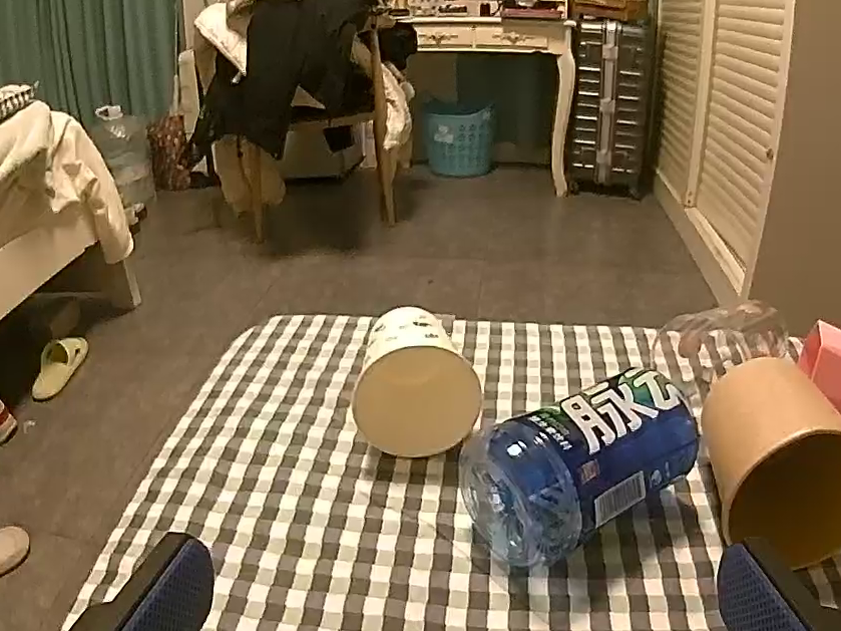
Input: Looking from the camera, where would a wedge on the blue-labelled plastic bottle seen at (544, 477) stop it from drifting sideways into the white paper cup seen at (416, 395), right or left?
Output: Left.
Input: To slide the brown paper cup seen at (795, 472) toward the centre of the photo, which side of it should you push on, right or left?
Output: Right.
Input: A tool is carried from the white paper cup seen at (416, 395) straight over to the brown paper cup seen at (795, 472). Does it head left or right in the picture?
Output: Right.
